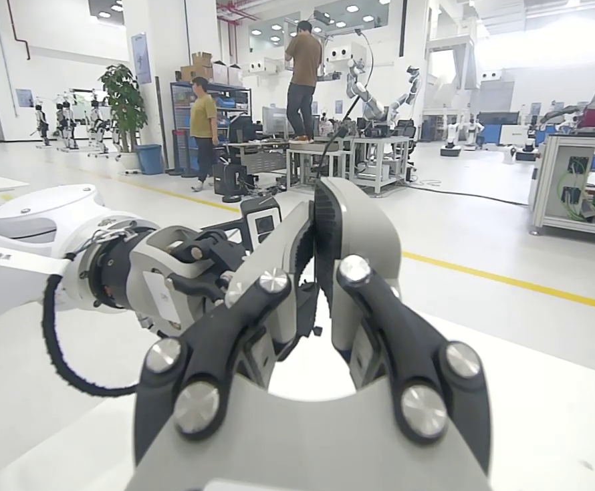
(1) Farther one, pixel (247, 303) or pixel (79, 109)?
Solution: pixel (79, 109)
(2) Given pixel (487, 76) and pixel (154, 165), return the one closer to the camera.
Solution: pixel (154, 165)
(3) Pixel (154, 165) from pixel (168, 184), distance (centimetres)? Number only.
Solution: 76
(4) I want to know how far pixel (45, 37) is from the camera. Use centimetres. Number only.
Solution: 586
